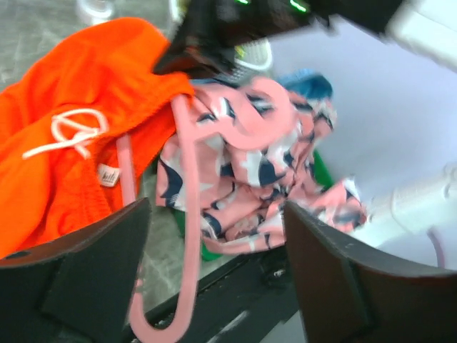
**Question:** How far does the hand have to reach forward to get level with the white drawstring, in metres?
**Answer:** 0.170 m.

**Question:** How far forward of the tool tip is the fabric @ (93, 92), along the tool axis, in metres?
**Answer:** 0.251 m.

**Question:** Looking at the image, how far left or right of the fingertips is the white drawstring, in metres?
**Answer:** 0.178 m left.

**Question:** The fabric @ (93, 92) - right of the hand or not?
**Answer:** Nope.

